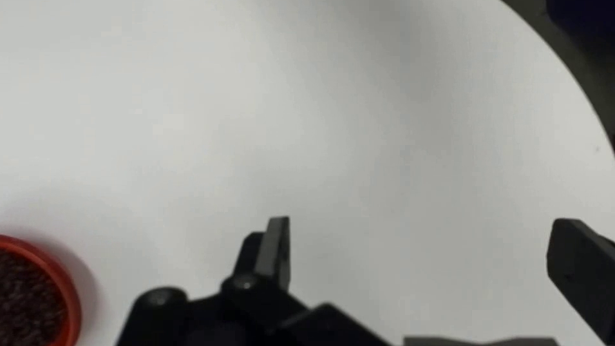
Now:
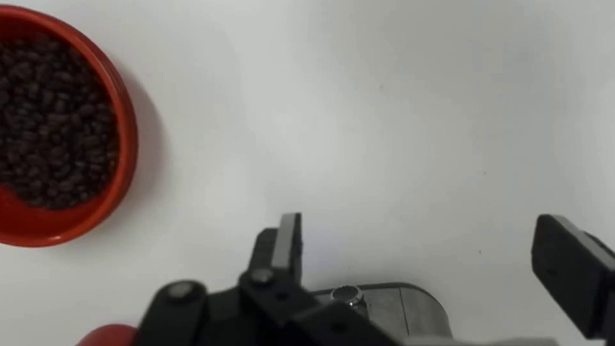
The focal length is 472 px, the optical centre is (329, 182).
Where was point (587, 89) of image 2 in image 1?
[385, 222]
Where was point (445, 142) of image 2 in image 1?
[301, 265]
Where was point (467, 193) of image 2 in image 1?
[320, 295]
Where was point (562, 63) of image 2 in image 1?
[367, 209]
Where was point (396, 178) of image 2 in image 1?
hidden
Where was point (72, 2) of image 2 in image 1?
[14, 206]
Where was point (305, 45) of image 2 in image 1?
[194, 216]
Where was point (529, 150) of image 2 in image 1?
[356, 263]
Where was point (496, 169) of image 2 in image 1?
[337, 278]
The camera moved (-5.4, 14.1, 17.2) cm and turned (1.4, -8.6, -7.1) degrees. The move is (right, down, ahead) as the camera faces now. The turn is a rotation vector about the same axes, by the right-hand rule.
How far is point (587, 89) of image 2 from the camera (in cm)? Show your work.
Match in image 1: (385, 222)
Lens distortion: small
Without the rotation = (385, 222) rotated by (-1.4, 8.6, 7.1) degrees = (452, 246)
Parallax in y = 246 - 89 = 157 px
Pixels from centre = 246 - 182 = 64 px
Depth = (focal length · move down - pixels from centre · move ahead) / parallax = (472 · 14.1 - 64 · 17.2) / 157 = (6655.2 - 1100.8) / 157 = 5554.4 / 157 = 35.4 cm
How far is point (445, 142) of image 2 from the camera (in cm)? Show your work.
Match in image 1: (301, 265)
Lens distortion: small
Without the rotation = (301, 265) rotated by (-1.4, 8.6, 7.1) degrees = (361, 277)
Parallax in y = 277 - 142 = 135 px
Pixels from centre = 277 - 182 = 95 px
Depth = (focal length · move down - pixels from centre · move ahead) / parallax = (472 · 14.1 - 95 · 17.2) / 135 = (6655.2 - 1634) / 135 = 5021.2 / 135 = 37.2 cm
